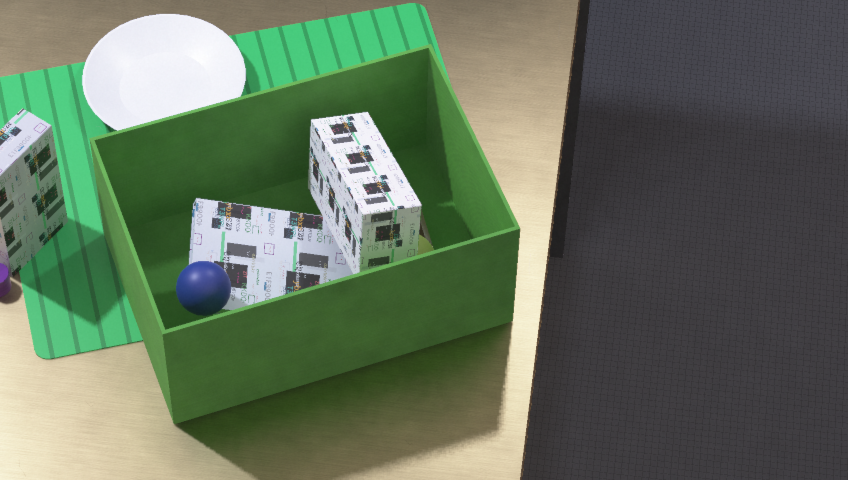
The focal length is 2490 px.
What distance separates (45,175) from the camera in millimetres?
2647

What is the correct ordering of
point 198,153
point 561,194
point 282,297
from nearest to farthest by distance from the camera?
point 282,297, point 198,153, point 561,194

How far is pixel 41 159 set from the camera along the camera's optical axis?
2.622 meters

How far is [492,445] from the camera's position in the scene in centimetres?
258.8

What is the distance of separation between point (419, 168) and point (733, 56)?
1.224 m

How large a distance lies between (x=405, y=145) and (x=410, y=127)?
31 millimetres

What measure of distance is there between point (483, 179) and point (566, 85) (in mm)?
302

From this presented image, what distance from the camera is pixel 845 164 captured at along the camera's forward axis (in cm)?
377.4

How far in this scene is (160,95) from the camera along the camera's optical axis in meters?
2.844

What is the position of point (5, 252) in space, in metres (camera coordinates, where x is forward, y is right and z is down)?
(2.664, -0.447, 0.013)

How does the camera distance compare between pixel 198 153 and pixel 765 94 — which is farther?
pixel 765 94

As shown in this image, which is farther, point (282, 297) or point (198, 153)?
point (198, 153)

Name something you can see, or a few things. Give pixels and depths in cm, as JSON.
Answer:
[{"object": "plate", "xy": [161, 69], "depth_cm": 286.7}]

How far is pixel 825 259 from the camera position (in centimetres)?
367.0

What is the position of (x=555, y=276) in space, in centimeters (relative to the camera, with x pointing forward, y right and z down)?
(364.5, 19.2, 5.3)

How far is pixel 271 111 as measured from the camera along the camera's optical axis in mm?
2665

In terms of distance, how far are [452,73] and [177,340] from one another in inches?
22.43

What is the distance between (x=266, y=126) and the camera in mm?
2682
